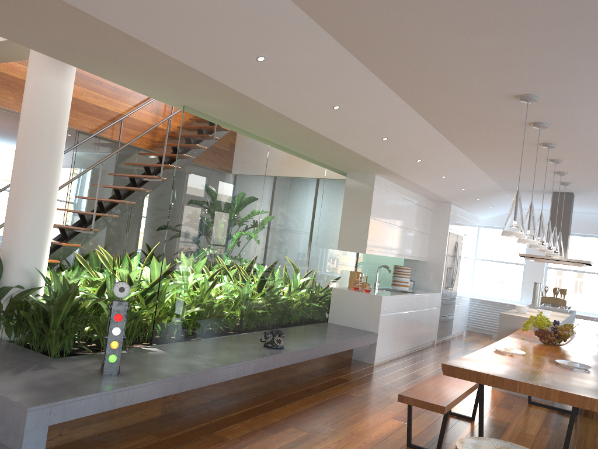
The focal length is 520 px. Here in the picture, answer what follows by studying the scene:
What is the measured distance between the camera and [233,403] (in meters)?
4.04

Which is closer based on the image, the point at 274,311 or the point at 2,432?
the point at 2,432

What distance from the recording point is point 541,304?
762 centimetres

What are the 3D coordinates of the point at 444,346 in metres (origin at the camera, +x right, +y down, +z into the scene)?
(2.26, 1.90, 8.05)

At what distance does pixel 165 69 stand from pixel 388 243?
440 centimetres

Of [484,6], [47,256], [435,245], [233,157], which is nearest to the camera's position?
[484,6]

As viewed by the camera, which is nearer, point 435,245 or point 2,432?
point 2,432

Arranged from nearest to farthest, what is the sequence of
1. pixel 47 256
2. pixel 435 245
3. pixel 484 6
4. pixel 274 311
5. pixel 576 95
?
pixel 484 6, pixel 576 95, pixel 47 256, pixel 274 311, pixel 435 245

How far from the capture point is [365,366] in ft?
19.6

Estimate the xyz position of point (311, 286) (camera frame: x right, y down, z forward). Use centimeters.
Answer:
(15, 72, 606)

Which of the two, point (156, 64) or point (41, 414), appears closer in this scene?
point (41, 414)

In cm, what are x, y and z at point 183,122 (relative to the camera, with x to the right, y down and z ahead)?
(-91, -80, 408)

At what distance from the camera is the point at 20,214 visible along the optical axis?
12.4ft

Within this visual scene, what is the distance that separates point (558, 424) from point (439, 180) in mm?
3232

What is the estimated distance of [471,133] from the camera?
4840 millimetres

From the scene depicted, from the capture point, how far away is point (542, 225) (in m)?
4.81

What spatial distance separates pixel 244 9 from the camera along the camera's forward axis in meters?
2.66

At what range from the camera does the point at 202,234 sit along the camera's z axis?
4385mm

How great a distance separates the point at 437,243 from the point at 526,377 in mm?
5538

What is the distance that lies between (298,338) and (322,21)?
3198mm

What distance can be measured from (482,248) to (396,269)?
3603mm

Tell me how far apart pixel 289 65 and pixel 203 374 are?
2.11 m

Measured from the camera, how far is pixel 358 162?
5.66m
